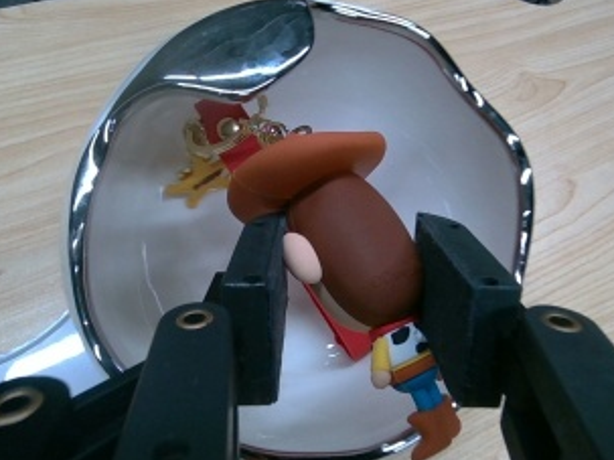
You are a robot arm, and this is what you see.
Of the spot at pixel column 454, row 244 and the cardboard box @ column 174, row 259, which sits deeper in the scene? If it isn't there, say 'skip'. skip
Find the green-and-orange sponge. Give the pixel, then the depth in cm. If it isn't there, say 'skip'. skip
I want to know how far the orange hat is from the camera. If it isn't there, say 'skip'. 10.3 cm
